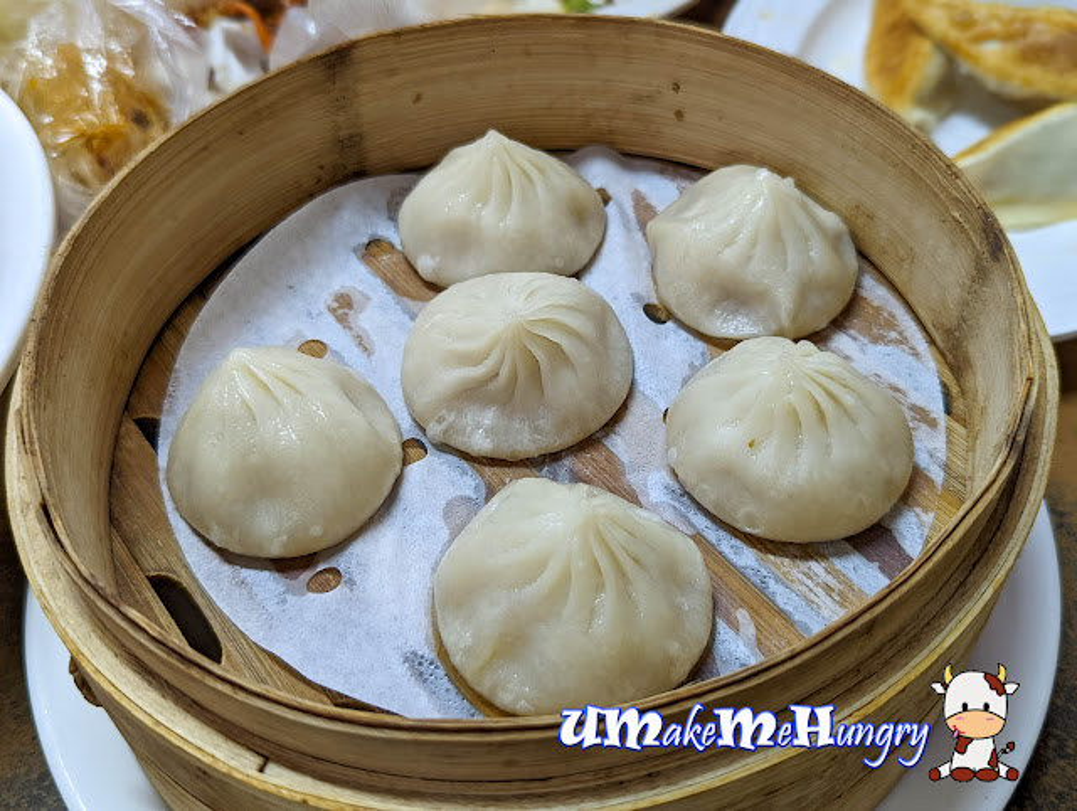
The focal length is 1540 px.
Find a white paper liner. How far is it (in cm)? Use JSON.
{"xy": [443, 490], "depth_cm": 35.1}
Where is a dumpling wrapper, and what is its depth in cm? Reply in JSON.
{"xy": [569, 599], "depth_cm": 31.2}
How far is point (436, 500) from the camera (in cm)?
34.9
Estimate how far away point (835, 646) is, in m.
0.276
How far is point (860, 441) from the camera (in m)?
0.335
